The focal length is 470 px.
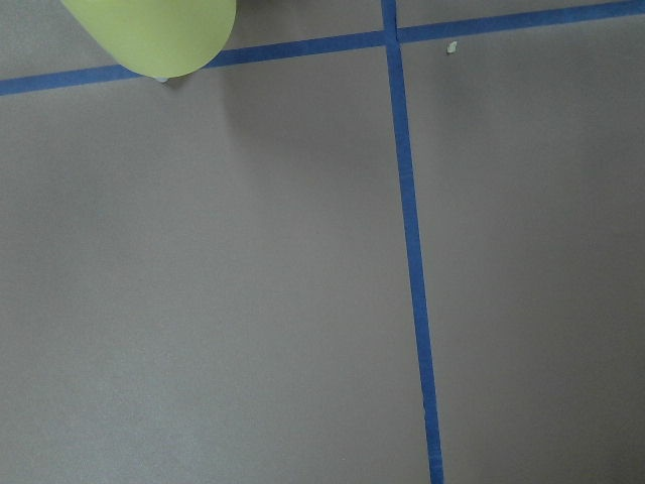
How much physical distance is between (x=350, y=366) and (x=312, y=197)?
0.412ft

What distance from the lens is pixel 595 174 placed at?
32.5cm

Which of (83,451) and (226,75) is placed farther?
(83,451)

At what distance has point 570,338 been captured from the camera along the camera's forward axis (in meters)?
0.338

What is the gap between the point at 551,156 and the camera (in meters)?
0.324

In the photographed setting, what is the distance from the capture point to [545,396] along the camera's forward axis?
343 mm

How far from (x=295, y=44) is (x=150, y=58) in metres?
0.124

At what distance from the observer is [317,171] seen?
32.6 cm

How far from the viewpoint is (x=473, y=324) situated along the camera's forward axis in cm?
33.7

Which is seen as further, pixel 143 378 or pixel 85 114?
pixel 143 378

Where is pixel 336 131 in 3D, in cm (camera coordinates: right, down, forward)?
(0.9, -7.8, 32.3)

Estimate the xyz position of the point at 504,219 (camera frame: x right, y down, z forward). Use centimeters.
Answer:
(12.7, -1.8, 32.9)

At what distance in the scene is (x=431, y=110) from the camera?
1.052 ft

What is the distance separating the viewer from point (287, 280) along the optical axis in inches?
13.16

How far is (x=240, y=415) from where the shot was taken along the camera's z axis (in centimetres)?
34.6

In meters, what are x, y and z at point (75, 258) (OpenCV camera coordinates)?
(-0.176, 0.010, 0.333)

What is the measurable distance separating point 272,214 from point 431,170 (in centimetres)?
11.5

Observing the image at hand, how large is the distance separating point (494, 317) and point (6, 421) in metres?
0.368

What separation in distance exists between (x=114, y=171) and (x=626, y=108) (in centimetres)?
35.6

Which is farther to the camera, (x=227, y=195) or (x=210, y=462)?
(x=210, y=462)

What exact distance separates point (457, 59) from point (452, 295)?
6.40 inches
